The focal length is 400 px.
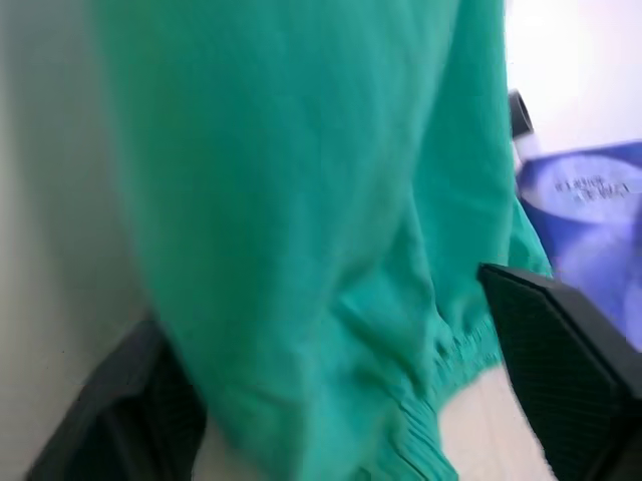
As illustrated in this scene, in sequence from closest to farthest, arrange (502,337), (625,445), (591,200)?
1. (625,445)
2. (502,337)
3. (591,200)

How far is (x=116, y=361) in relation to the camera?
2.49 inches

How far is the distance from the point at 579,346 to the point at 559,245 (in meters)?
0.420

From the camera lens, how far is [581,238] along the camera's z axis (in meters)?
0.420

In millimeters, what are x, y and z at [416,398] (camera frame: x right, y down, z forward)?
(30, 47, 118)

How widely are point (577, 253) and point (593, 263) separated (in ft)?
0.058

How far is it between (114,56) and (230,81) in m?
0.019

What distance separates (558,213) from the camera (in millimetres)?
433

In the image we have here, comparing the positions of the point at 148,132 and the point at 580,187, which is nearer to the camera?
the point at 148,132

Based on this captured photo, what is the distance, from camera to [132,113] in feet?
0.235

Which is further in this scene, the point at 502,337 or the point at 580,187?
the point at 580,187

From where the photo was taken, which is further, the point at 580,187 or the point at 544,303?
the point at 580,187

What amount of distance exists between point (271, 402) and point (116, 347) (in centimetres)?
2.8

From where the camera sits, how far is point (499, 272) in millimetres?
91

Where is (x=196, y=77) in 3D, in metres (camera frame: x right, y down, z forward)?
(-0.021, -0.029, 0.069)

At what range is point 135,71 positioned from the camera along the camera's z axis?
0.222 ft

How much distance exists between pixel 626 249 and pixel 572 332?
17.37 inches

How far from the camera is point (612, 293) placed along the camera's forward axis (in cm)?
39.8

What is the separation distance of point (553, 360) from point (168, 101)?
84 mm

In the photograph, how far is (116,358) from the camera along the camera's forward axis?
0.209 ft

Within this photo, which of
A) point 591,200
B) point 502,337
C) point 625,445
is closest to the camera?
point 625,445

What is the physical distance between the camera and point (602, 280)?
0.404 m

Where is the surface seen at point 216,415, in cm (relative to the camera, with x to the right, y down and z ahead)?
(-1.8, 3.1, 7.0)
